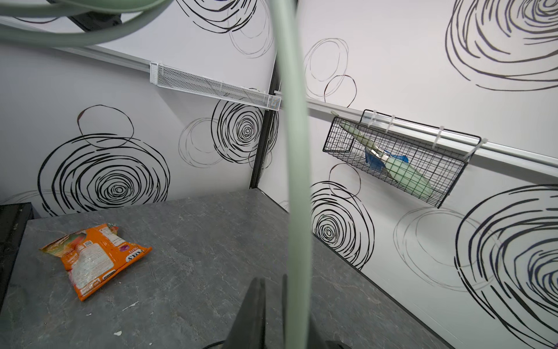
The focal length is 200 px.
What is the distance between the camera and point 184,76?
558 mm

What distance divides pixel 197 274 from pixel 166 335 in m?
0.126

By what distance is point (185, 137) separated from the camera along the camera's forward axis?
70.7 centimetres

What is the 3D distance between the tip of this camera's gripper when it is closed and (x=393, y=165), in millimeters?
393

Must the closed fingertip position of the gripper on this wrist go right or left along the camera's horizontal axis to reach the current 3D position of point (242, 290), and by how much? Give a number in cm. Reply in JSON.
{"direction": "left", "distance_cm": 6.7}

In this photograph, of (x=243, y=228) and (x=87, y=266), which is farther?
(x=243, y=228)

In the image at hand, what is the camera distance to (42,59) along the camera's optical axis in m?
0.440

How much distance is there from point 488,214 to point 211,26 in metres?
0.881

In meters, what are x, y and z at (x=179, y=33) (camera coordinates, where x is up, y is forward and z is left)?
(0.391, 0.581, 0.277)

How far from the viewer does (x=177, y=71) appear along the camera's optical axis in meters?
0.539

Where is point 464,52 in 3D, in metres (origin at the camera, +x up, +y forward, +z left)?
(0.255, 0.441, -0.433)

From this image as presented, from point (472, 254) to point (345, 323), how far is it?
33.2cm

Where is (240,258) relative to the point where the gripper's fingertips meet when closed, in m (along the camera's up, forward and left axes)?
(-0.166, 0.434, 0.087)

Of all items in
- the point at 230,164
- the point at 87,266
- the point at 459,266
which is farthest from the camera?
the point at 230,164

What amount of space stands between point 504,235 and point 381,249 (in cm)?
26.2

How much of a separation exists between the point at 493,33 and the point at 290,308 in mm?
650

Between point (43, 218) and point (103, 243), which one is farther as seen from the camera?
point (43, 218)

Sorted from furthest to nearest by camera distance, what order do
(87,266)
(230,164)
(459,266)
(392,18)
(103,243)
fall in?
(230,164) > (392,18) > (459,266) > (103,243) > (87,266)

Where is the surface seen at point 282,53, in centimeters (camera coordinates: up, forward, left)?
(4.0, 7.0, -0.3)

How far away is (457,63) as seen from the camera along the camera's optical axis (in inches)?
17.73

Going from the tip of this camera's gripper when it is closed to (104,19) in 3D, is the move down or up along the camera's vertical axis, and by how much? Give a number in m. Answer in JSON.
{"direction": "up", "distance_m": 0.160}

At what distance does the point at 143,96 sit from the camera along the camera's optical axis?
0.584m

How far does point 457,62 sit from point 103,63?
0.865 metres

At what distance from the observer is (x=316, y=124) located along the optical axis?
0.754 meters

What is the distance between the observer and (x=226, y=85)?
66.2 cm

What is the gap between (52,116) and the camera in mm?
481

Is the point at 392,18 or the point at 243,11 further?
the point at 243,11
